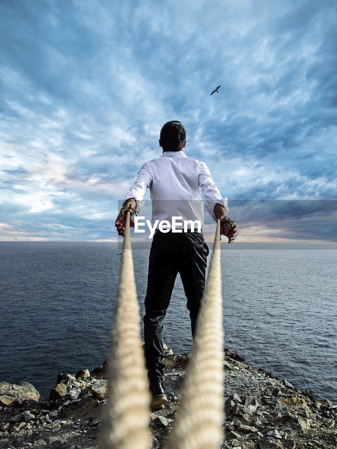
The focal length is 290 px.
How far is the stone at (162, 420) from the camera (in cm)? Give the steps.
Edges: (152, 416), (171, 423)
True span ≈ 34.3 cm
Apparent span = √((171 − 152)² + (423 − 416)²) = 20 px
Distance = focal length × true span / apparent span = 290 × 34.3 / 20 = 497.4 cm
